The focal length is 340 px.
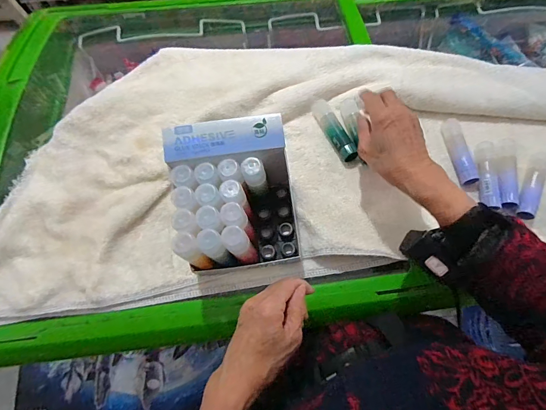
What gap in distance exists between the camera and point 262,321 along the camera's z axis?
0.306m

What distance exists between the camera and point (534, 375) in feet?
0.627

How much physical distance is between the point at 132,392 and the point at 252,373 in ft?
3.843

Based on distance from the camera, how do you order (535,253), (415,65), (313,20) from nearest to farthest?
(535,253) < (415,65) < (313,20)

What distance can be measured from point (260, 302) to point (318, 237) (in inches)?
5.00

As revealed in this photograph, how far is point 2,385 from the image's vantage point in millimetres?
1295

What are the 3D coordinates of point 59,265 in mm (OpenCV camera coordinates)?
(-249, 71, 431)

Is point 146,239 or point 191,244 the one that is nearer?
point 191,244

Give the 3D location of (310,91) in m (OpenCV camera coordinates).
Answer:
(0.053, -0.159, 0.475)

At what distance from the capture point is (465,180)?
444mm

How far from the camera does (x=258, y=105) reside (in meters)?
0.479

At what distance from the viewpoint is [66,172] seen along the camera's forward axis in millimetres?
458

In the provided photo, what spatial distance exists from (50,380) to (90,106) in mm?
1200

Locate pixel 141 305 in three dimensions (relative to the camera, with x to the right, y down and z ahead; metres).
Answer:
(-0.154, 0.119, 0.421)

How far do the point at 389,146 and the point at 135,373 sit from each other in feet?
4.208

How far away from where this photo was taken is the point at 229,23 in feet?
2.297

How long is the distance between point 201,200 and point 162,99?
0.215m

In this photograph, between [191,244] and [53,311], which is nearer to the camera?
[191,244]

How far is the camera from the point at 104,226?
1.449 ft

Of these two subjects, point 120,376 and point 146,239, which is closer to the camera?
point 146,239

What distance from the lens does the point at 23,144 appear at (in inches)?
21.74

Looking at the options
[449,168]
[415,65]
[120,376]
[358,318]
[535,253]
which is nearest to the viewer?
[535,253]

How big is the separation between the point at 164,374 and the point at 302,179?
110.2cm
